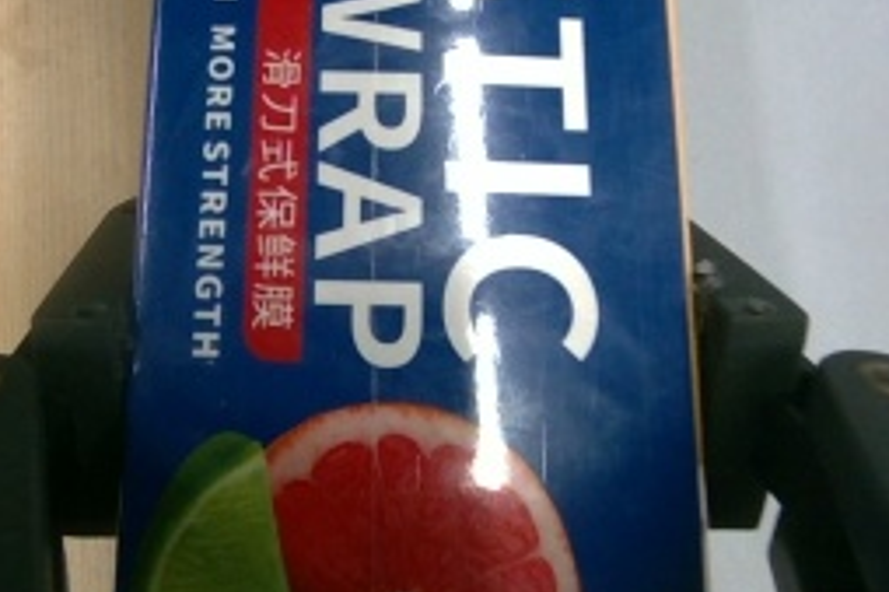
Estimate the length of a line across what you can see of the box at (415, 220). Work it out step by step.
True span ~ 5.3 cm
Endpoints: (145, 220), (680, 220)
Span in pixels = 680 - 145 = 535 px
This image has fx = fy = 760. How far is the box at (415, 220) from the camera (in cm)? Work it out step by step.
Distance = focal length * true span / span in pixels = 760 * 5.3 / 535 = 7.5 cm
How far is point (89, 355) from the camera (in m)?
0.073
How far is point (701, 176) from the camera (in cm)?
17.9
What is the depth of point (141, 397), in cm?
7.3
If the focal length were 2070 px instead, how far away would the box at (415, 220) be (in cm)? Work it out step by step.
Distance = focal length * true span / span in pixels = 2070 * 5.3 / 535 = 20.5 cm
